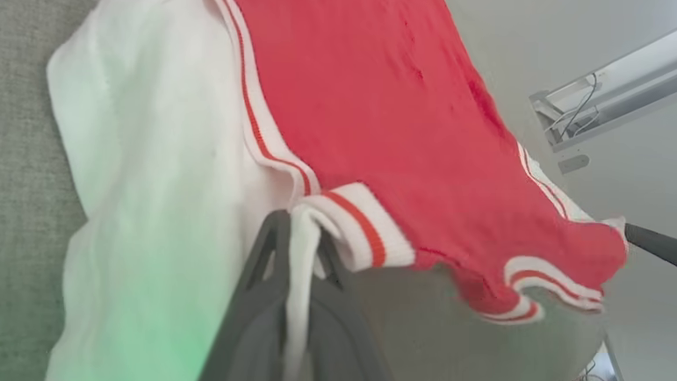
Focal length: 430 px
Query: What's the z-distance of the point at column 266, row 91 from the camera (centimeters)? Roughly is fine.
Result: 17 cm
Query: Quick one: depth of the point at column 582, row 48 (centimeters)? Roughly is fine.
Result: 116 cm
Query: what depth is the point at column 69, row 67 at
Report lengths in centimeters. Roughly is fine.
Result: 12 cm
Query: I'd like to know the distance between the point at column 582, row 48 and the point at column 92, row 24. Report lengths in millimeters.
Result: 1297 mm
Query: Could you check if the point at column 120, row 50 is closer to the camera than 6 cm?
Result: no
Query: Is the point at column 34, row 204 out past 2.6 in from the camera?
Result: yes
